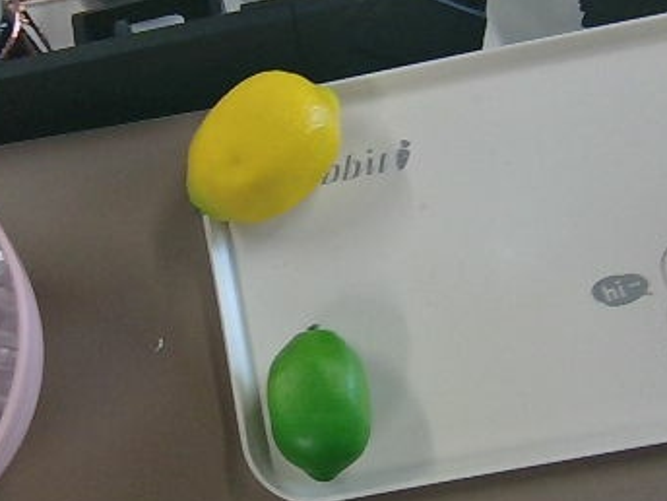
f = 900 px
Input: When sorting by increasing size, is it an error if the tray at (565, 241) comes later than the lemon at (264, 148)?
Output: No
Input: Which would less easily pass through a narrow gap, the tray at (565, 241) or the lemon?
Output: The tray
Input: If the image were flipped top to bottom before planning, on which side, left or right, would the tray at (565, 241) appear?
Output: Right
